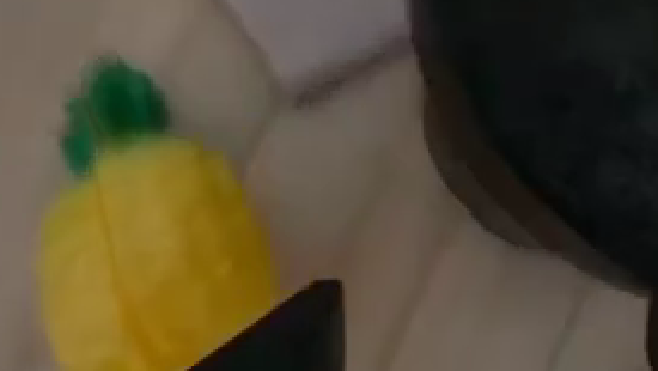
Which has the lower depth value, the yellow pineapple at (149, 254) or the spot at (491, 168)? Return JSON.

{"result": "spot at (491, 168)"}

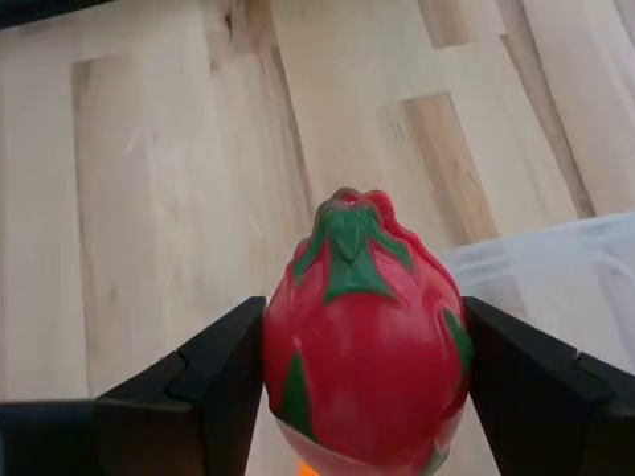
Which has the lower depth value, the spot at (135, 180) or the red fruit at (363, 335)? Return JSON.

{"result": "red fruit at (363, 335)"}

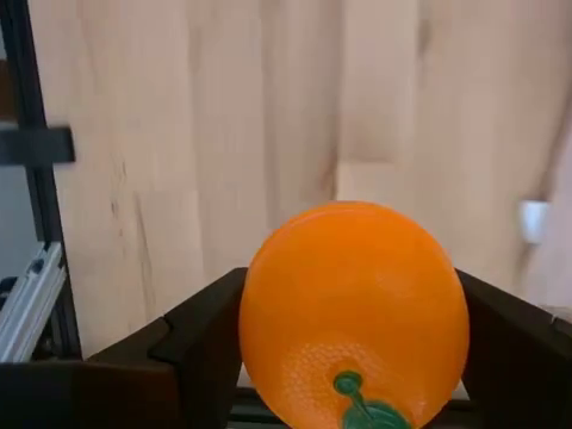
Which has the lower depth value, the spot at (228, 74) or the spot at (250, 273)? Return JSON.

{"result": "spot at (250, 273)"}

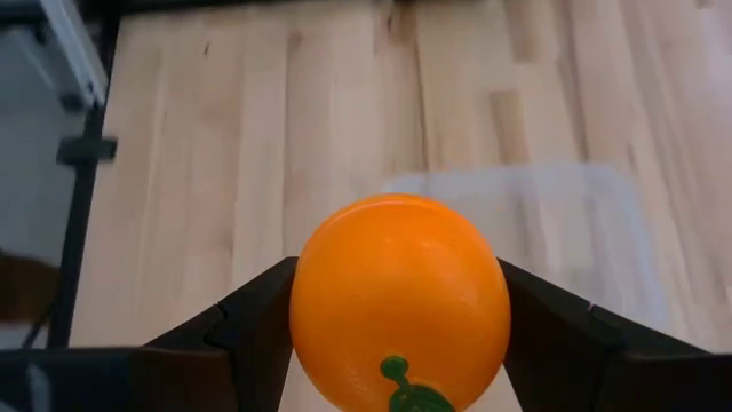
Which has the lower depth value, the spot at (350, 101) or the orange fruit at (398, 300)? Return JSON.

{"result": "orange fruit at (398, 300)"}

